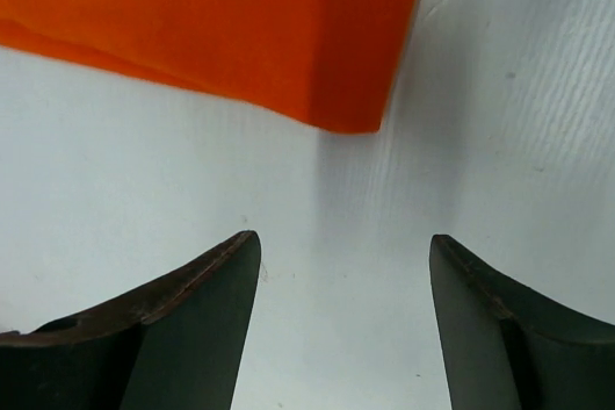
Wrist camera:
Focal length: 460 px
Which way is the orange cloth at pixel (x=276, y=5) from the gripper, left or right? left
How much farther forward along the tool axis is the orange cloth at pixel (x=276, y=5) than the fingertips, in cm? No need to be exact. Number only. 6
